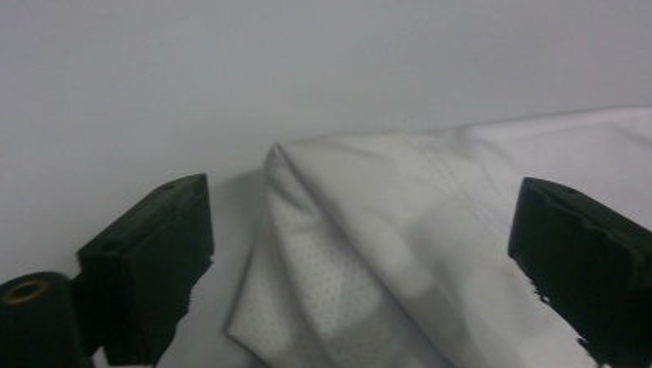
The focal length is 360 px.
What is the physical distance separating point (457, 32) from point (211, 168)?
160 mm

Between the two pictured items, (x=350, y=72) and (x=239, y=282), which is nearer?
(x=239, y=282)

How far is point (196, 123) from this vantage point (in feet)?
0.461

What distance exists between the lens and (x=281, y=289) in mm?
112

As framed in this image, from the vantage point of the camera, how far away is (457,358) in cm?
10.7

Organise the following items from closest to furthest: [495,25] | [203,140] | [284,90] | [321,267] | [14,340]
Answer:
1. [14,340]
2. [321,267]
3. [203,140]
4. [284,90]
5. [495,25]

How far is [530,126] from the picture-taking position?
0.169 m

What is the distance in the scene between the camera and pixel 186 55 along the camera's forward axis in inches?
6.18

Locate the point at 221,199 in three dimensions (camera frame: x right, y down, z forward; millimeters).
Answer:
(-37, 6, 126)

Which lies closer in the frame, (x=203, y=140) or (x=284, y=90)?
(x=203, y=140)

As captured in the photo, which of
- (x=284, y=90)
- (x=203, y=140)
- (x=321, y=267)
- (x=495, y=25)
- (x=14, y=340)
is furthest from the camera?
(x=495, y=25)

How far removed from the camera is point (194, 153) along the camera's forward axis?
0.134 m

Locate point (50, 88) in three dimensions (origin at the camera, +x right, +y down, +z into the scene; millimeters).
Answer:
(-104, -36, 136)

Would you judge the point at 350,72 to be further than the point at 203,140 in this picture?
Yes

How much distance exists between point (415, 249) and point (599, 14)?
0.253m

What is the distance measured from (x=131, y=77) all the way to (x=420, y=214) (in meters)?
0.125

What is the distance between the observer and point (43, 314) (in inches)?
2.11

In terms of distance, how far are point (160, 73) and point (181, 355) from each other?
11.0 centimetres

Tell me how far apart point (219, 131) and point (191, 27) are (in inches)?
2.45

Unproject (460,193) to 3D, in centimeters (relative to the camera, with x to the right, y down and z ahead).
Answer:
(5.2, 0.4, 13.8)

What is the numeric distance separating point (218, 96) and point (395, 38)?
101 millimetres

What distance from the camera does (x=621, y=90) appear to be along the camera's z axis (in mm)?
206

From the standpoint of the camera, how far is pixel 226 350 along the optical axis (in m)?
0.104
